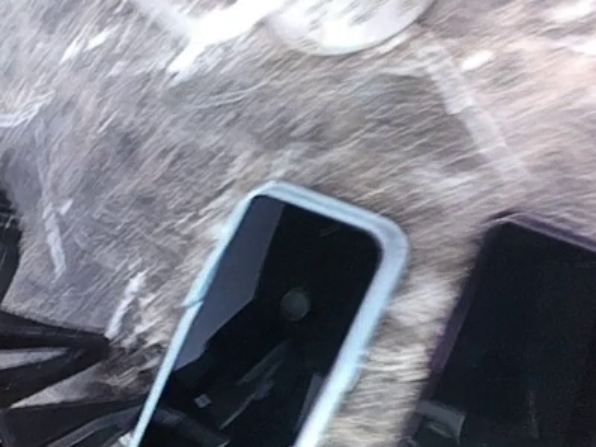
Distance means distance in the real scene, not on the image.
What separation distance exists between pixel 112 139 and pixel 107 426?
0.547 feet

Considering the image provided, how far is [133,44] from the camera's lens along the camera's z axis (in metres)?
0.31

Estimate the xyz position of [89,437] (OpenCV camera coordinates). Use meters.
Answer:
(-0.089, 0.090, 0.193)

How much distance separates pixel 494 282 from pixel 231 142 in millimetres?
144

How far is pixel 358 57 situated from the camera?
0.24m

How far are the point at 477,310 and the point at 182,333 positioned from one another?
0.411 ft

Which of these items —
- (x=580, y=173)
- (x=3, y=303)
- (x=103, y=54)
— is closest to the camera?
(x=580, y=173)

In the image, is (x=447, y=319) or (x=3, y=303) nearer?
(x=447, y=319)

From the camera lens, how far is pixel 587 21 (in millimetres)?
206

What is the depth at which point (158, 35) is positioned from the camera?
303 mm

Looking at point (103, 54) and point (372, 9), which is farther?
point (103, 54)

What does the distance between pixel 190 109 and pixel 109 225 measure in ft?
0.25

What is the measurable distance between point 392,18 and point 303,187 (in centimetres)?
8.8

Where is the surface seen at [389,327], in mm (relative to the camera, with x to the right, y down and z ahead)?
(36, 41, 200)

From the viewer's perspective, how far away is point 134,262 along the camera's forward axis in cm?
25.6

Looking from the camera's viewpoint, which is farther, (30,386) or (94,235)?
(94,235)

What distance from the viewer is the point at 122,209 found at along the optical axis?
0.27 meters

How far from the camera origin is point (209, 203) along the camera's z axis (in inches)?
9.82

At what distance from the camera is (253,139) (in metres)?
0.25

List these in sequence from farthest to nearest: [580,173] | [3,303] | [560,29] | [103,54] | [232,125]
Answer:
1. [103,54]
2. [3,303]
3. [232,125]
4. [560,29]
5. [580,173]

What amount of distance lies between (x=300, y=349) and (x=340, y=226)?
0.05 meters

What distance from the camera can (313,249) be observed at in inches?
8.31

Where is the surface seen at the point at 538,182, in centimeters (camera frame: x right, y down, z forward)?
(9.8, -1.7, 19.5)
